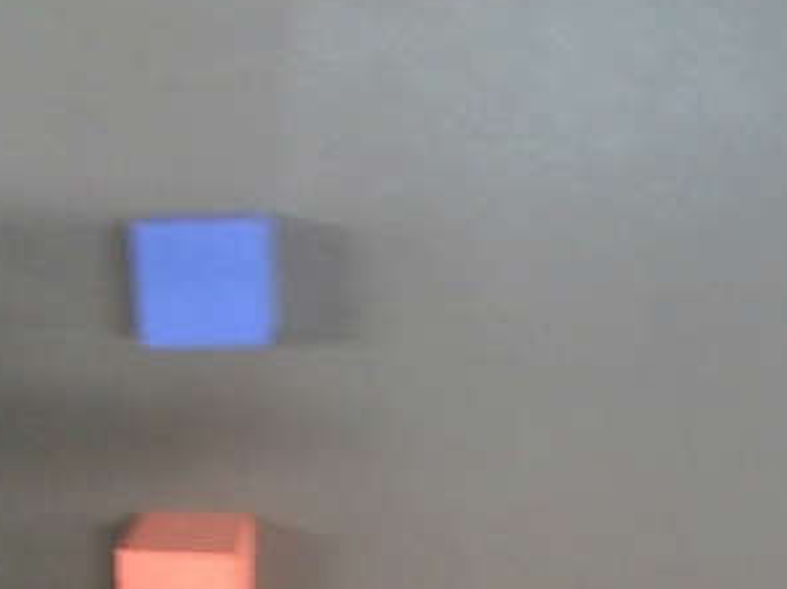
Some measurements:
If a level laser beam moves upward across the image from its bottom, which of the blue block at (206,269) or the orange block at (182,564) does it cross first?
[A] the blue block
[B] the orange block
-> B
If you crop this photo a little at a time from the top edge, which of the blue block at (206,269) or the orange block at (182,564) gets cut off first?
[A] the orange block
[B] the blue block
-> B
